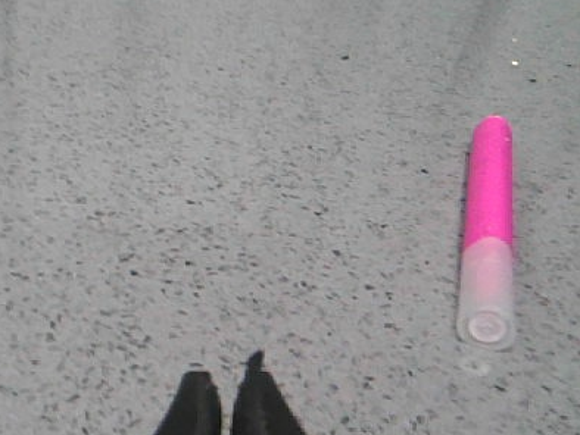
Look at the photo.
Input: Estimate how far the point at (x=245, y=96) lies from the point at (x=530, y=69) in the physical scene. A rough figure will do.
Output: ~7 inches
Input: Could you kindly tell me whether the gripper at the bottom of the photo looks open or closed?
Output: The gripper looks closed or nearly closed, with only a narrow gap between its dark fingers.
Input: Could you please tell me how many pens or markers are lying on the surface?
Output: There is one pen or marker lying on the surface.
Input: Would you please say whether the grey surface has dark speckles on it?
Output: Yes, the grey surface is covered in dark speckles.
